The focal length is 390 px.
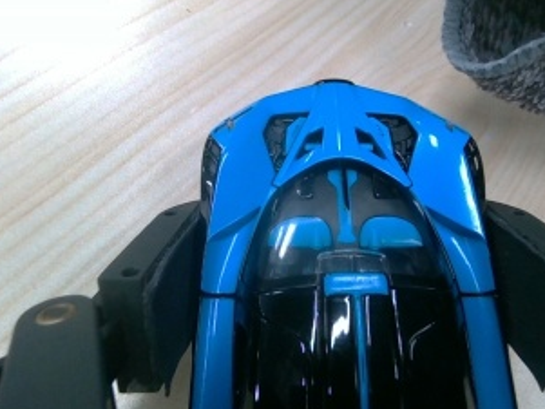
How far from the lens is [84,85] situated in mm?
136

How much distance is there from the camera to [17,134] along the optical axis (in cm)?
12.7

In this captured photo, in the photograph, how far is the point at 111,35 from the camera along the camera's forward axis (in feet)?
0.48

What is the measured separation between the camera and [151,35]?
0.15 meters

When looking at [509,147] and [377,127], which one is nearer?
[377,127]

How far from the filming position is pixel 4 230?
11.4 cm

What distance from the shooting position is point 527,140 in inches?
5.30

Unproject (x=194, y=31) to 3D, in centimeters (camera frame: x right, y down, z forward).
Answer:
(-2.9, -6.5, 14.9)

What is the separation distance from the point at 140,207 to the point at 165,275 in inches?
2.12

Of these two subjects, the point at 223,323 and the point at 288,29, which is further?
the point at 288,29

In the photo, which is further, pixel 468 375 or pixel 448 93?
pixel 448 93

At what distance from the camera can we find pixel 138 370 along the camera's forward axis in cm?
6.8

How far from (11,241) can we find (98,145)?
36 millimetres

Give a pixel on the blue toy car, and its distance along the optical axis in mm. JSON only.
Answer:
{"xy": [343, 256], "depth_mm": 75}

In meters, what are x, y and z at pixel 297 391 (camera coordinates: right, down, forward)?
(0.004, 0.032, 0.067)

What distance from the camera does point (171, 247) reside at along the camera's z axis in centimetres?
7.6

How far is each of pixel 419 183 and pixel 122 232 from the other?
0.269 feet
